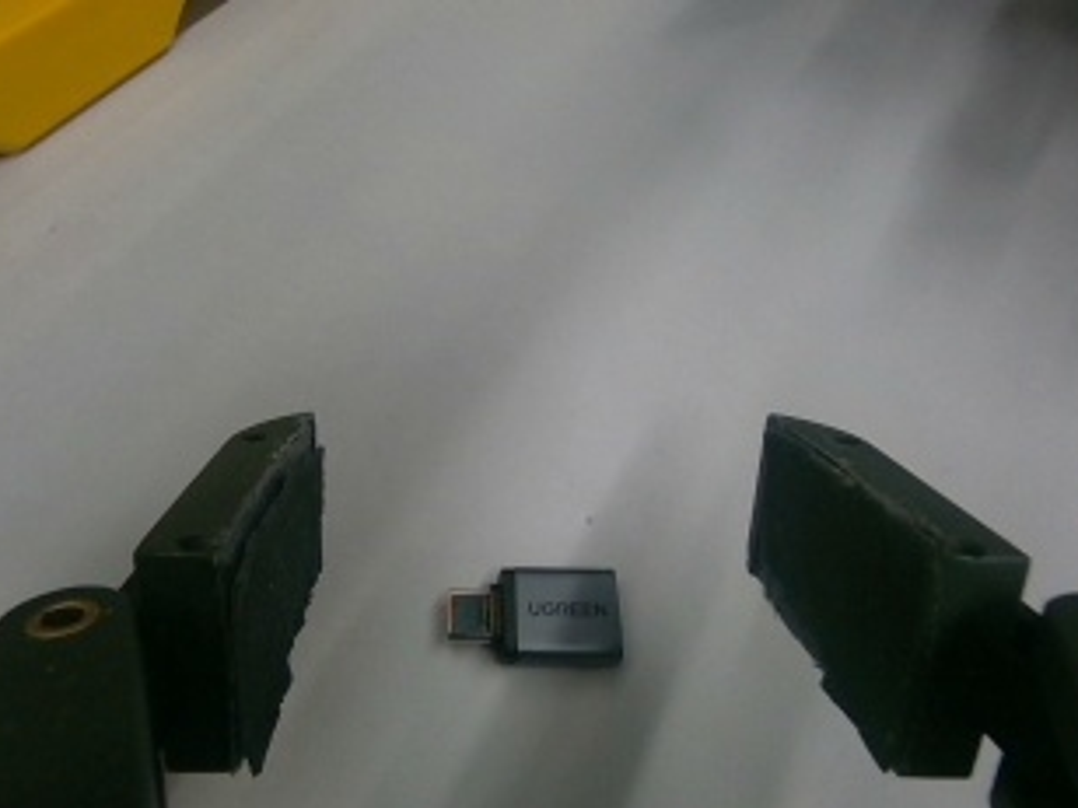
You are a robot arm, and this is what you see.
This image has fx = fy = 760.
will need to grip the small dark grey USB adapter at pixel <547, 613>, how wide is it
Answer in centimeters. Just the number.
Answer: 1.4
